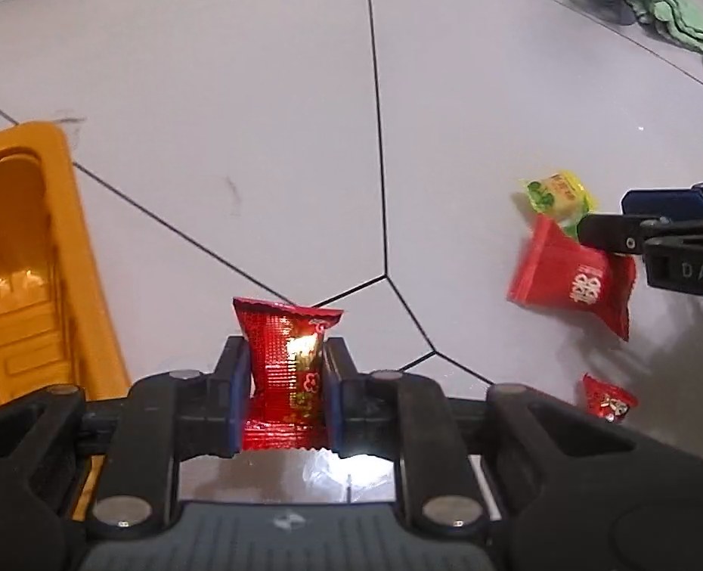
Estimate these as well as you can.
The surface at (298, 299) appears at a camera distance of 0.263 m.
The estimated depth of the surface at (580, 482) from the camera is 0.068 m.
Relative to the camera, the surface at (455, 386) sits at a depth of 0.254 m.
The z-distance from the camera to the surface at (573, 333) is 0.277 m.
